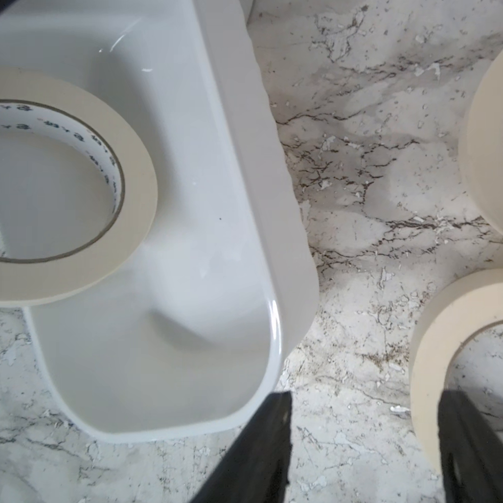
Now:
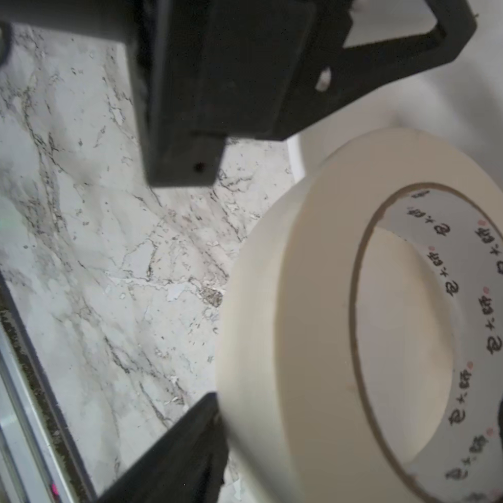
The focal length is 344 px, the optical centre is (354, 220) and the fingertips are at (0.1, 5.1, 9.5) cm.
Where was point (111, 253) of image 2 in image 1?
out of view
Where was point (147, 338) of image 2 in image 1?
[13, 404]
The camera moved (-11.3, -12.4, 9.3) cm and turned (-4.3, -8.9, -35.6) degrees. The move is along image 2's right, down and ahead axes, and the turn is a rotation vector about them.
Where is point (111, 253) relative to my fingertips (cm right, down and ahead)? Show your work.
Same point in image 1: out of view, so can't triangulate
Depth by eye ≈ 23.0 cm
Right of the camera = (x − centre x) × depth / focal length = (111 − 354) × 23.0 / 344 = -16.2 cm
Down from the camera = (y − centre y) × depth / focal length = (253 − 220) × 23.0 / 344 = 2.2 cm
From the fingertips = (right, down, depth) − fingertips = (-16.2, 2.2, 23.0) − (0.1, 5.1, 9.5) = (-16.3, -2.9, 13.5) cm
Would closing now pinch that exact spot? no
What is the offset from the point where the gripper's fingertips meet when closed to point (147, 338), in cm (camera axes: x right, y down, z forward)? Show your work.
Same point in image 1: (13, 404)
Lens distortion: small
Corrected for the turn = (13, 404) rotated by (4.3, 8.9, 35.6) degrees = (79, 170)
Parallax in y = 170 − 338 = -168 px
Pixels from centre = 170 − 220 = -50 px
Depth = (focal length × move down − pixels from centre × move ahead) / parallax = (344 × (-12.4) − (-50) × 9.3) / (-168) = (-4265.6 − (-465)) / (-168) = -3800.6 / (-168) = 22.6 cm
Right of the camera ≈ -13.6 cm
Down from the camera ≈ 7.2 cm
From the fingertips = (right, down, depth) − fingertips = (-13.6, 7.2, 22.6) − (0.1, 5.1, 9.5) = (-13.7, 2.1, 13.1) cm
Would closing now pinch that exact spot? no
